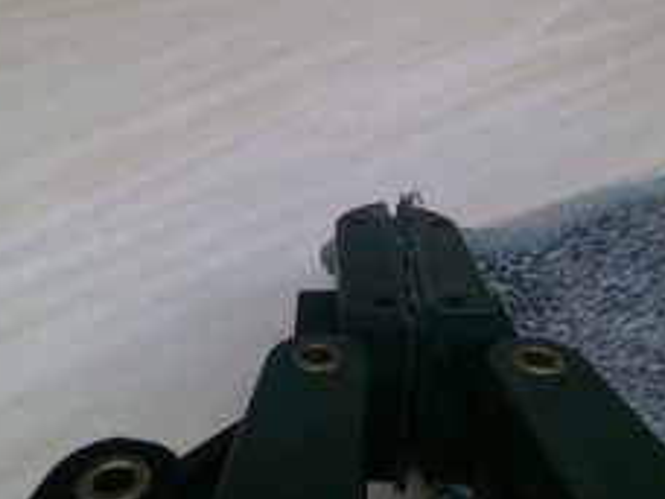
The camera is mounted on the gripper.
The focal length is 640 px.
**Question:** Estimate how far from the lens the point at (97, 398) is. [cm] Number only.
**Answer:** 15.8

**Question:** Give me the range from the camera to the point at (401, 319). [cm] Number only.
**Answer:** 8.5

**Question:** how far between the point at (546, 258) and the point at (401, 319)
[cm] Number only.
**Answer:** 10.3

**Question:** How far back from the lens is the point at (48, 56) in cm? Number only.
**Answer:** 19.3

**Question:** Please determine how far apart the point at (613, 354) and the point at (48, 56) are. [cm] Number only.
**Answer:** 18.5

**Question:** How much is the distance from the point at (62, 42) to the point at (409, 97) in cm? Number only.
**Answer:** 10.9

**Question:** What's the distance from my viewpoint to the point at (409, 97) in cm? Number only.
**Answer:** 19.2

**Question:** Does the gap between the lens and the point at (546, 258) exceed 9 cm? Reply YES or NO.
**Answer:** YES

